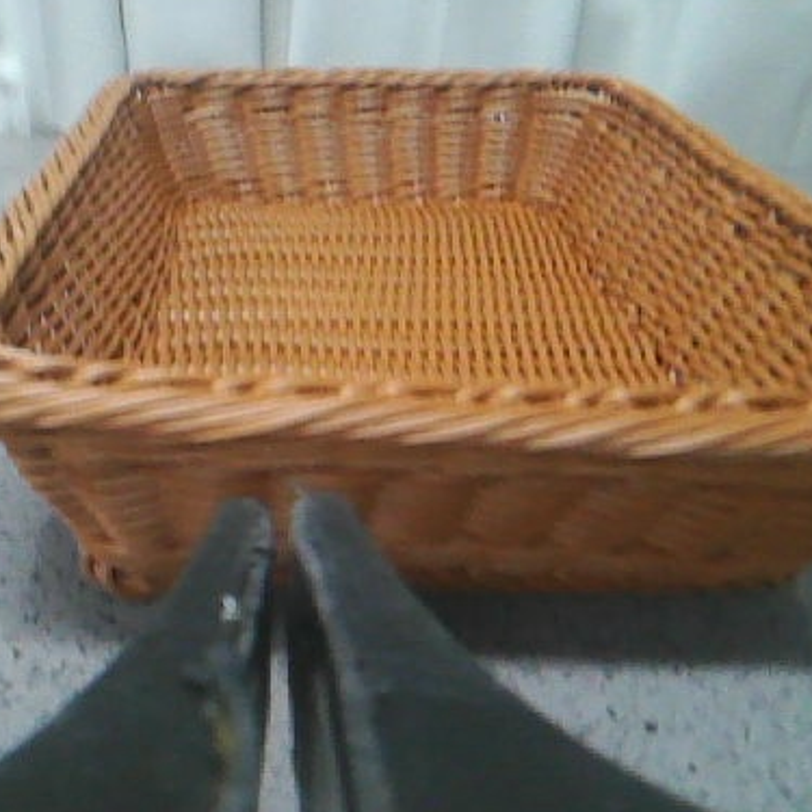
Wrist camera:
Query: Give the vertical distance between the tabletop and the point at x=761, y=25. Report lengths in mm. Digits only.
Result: 83
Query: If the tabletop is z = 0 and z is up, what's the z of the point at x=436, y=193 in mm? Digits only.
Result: 19
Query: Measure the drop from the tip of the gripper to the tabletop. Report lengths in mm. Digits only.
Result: 85
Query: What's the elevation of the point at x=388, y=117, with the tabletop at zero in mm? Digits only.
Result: 52
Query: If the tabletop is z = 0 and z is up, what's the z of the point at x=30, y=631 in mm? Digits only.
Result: 0
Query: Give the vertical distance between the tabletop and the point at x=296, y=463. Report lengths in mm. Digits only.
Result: 54
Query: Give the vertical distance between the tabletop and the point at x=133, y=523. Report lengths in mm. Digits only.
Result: 31
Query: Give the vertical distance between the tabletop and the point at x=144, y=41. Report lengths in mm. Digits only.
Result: 60
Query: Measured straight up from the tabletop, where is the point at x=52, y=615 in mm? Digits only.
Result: 0
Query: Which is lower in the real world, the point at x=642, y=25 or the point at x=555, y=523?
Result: point at x=555, y=523
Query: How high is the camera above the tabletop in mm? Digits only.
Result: 162
